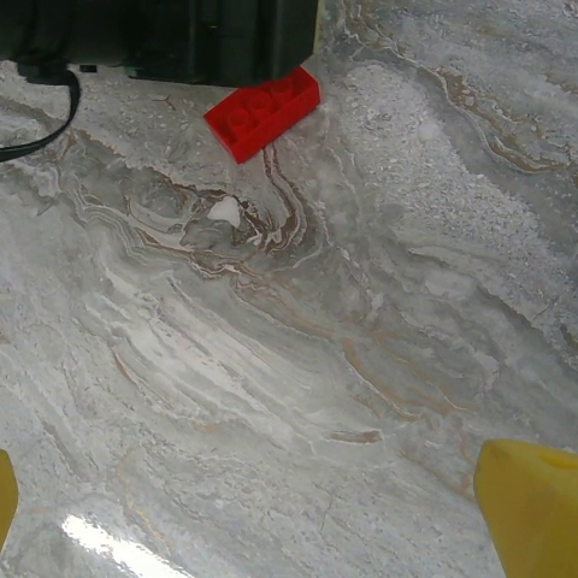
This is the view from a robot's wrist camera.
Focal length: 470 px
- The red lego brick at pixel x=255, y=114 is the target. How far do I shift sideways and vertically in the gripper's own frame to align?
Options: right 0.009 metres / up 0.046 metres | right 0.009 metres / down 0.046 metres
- right 0.009 metres / up 0.046 metres
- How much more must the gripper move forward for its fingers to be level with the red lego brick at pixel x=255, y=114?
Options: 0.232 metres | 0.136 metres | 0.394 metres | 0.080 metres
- 0.232 metres
